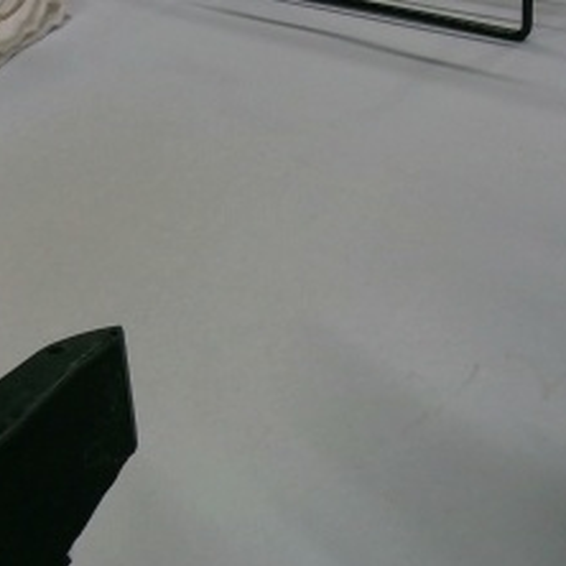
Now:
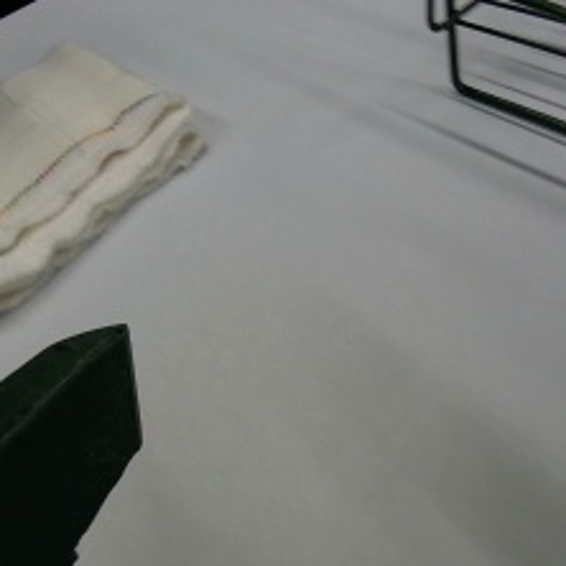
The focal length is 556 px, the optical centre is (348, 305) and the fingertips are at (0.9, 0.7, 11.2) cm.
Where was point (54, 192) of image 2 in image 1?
out of view
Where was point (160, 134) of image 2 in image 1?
[29, 3]
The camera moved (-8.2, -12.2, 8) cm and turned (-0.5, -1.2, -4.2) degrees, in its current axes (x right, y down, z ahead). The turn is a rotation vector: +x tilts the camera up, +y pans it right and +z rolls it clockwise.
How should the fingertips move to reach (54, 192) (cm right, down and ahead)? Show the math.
In image 1: out of view, so can't triangulate
Depth ≈ 25.0 cm
Right of the camera = (x - centre x) * depth / focal length = (54 - 348) * 25.0 / 556 = -13.2 cm
Down from the camera = (y - centre y) * depth / focal length = (192 - 305) * 25.0 / 556 = -5.1 cm
Offset = (right, down, depth) - fingertips = (-13.2, -5.1, 25.0) - (0.9, 0.7, 11.2) = (-14.1, -5.8, 13.8) cm
Between the fingers? no
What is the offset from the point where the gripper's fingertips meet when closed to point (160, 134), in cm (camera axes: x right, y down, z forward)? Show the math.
In image 1: (29, 3)
Lens distortion: small
Corrected for the turn = (29, 3) rotated by (0.5, 1.2, 4.2) degrees = (66, -22)
Disparity in y = -22 - 134 = -156 px
Pixels from centre = -22 - 305 = -327 px
Depth = (focal length * move down - pixels from centre * move ahead) / disparity = (556 * (-12.2) - (-327) * 8) / (-156) = (-6783.2 - (-2616)) / (-156) = -4167.2 / (-156) = 26.7 cm
Right of the camera = (x - centre x) * depth / focal length = (160 - 348) * 26.7 / 556 = -9.0 cm
Down from the camera = (y - centre y) * depth / focal length = (134 - 305) * 26.7 / 556 = -8.2 cm
Offset = (right, down, depth) - fingertips = (-9.0, -8.2, 26.7) - (0.9, 0.7, 11.2) = (-9.9, -8.9, 15.5) cm
Between the fingers? no
